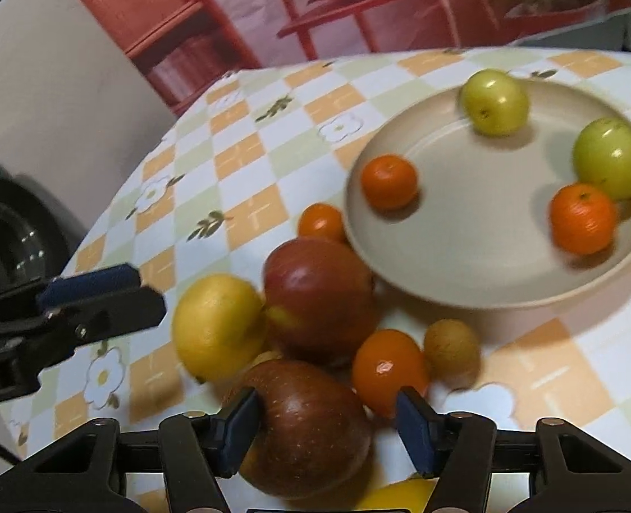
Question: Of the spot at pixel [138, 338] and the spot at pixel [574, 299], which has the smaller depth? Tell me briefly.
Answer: The spot at pixel [574, 299], by the look of it.

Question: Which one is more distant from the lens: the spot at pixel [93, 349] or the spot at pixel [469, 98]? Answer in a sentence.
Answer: The spot at pixel [93, 349] is the farther one.

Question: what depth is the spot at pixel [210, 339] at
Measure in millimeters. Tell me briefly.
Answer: Looks like 220 millimetres.

